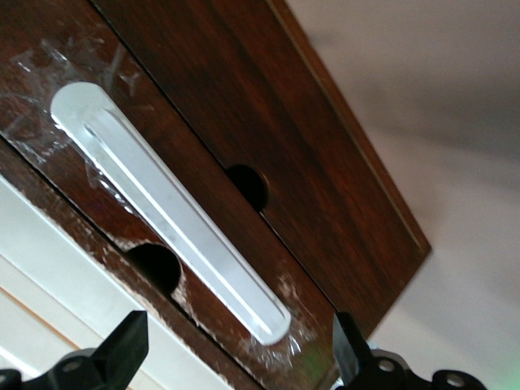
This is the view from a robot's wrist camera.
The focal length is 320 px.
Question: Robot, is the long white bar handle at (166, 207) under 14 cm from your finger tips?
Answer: yes

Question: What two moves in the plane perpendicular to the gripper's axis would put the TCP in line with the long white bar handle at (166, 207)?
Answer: left: 4.7 cm / up: 4.1 cm

